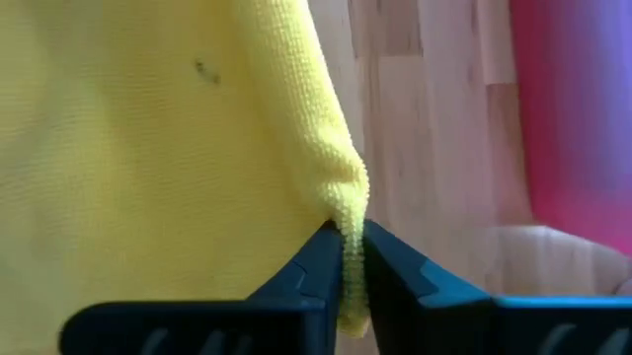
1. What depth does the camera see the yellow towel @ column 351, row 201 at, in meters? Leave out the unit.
0.098
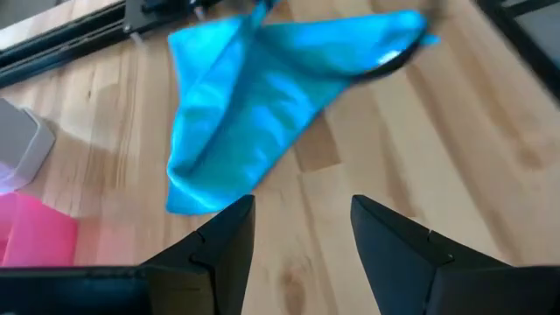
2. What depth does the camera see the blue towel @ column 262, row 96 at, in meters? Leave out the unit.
0.310
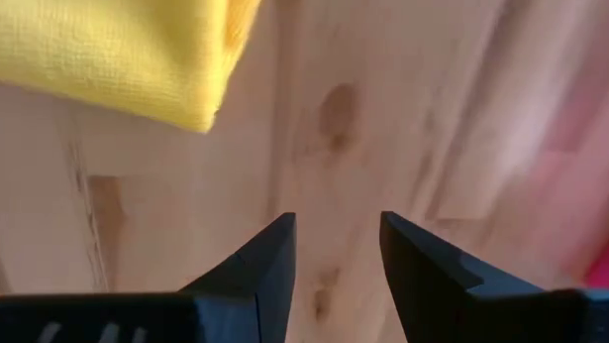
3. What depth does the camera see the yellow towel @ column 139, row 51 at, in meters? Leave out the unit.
0.120
